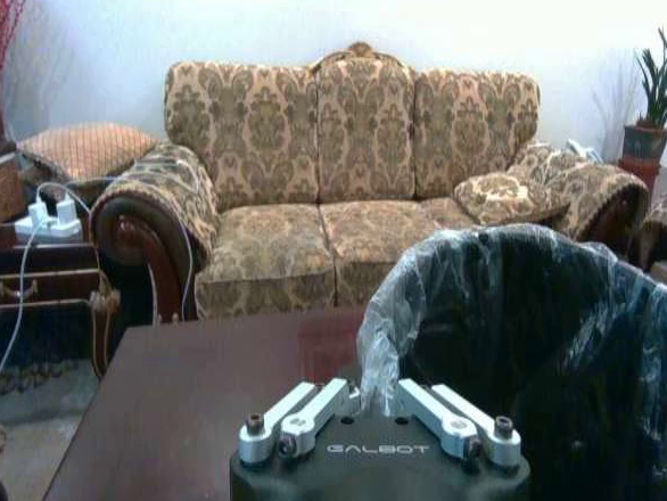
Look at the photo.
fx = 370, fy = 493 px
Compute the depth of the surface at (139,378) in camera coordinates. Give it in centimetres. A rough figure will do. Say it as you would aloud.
eighty-four centimetres

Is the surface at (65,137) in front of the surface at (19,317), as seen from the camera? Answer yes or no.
no

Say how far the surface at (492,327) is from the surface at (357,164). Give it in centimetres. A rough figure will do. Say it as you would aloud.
one hundred seventy-two centimetres

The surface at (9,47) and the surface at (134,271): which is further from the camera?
the surface at (9,47)

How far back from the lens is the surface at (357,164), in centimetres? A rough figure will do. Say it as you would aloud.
one hundred ninety-seven centimetres

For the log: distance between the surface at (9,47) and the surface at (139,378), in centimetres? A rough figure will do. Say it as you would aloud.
one hundred eighty-two centimetres

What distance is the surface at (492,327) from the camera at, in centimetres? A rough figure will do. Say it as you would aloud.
twenty-nine centimetres

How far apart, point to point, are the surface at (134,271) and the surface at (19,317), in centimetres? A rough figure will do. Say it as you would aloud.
forty-three centimetres

